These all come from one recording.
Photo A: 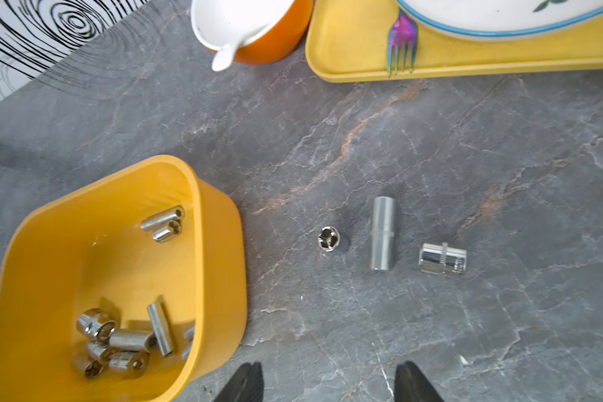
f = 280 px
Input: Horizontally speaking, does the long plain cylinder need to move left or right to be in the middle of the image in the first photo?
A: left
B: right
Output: B
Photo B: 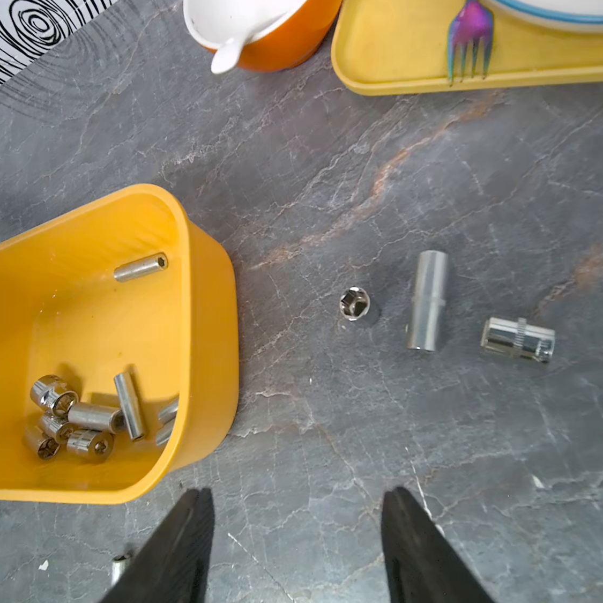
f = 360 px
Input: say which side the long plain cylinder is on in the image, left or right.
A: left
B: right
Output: B
